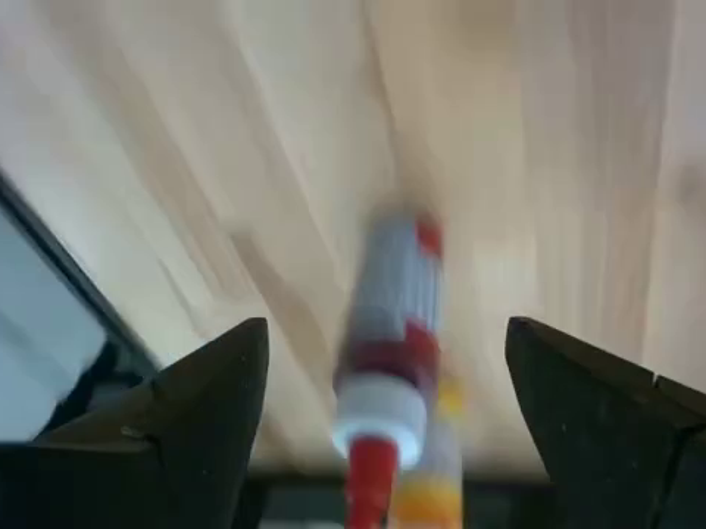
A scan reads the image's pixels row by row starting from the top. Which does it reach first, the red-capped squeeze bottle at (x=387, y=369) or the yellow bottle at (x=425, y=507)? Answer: the red-capped squeeze bottle
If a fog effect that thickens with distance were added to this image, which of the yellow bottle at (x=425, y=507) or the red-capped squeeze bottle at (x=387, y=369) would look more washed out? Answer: the yellow bottle
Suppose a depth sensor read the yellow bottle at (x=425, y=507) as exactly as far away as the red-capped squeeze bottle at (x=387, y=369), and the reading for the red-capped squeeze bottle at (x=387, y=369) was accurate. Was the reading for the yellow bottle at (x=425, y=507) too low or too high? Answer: too low
